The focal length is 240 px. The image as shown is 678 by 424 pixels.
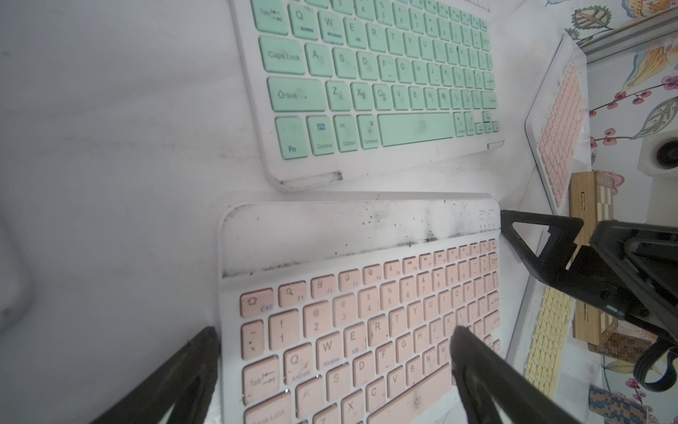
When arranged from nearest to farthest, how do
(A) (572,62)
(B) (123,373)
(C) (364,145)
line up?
(B) (123,373) → (C) (364,145) → (A) (572,62)

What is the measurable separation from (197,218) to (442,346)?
0.175 meters

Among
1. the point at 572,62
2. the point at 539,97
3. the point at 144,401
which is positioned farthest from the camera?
the point at 572,62

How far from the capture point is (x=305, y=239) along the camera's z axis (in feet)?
0.371

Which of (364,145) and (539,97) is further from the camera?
(539,97)

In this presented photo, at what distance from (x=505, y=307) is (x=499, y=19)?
0.924 ft

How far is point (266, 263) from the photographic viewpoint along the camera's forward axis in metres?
0.103

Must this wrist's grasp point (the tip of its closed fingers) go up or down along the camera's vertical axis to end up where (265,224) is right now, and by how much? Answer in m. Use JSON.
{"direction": "up", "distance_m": 0.043}

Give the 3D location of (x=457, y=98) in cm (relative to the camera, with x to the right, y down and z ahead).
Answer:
(9.9, -8.3, 19.4)

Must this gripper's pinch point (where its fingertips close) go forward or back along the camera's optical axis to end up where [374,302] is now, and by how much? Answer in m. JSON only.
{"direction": "forward", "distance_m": 0.040}

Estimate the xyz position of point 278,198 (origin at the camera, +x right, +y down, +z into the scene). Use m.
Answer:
(-0.027, -0.004, 0.112)

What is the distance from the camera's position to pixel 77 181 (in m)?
0.076

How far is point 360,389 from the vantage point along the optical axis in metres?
0.128

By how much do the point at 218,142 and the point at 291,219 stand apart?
4.3 centimetres

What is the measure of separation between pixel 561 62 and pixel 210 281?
1.736 ft

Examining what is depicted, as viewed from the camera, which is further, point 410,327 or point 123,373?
point 410,327

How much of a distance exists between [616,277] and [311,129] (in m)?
0.263

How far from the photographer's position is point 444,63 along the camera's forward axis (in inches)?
7.40

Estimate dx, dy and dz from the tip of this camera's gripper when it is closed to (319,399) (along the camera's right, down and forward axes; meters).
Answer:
(-0.008, 0.037, 0.020)

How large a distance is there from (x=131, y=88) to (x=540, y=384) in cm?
45.0

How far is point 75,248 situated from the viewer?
0.249 feet

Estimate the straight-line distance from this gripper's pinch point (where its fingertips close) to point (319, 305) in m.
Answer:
0.023

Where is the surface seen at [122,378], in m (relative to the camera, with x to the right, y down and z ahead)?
(-0.074, 0.056, 0.081)

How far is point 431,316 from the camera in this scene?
16.3 centimetres

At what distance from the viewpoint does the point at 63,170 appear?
0.075m

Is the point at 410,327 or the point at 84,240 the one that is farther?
the point at 410,327

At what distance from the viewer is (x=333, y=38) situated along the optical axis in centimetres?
12.8
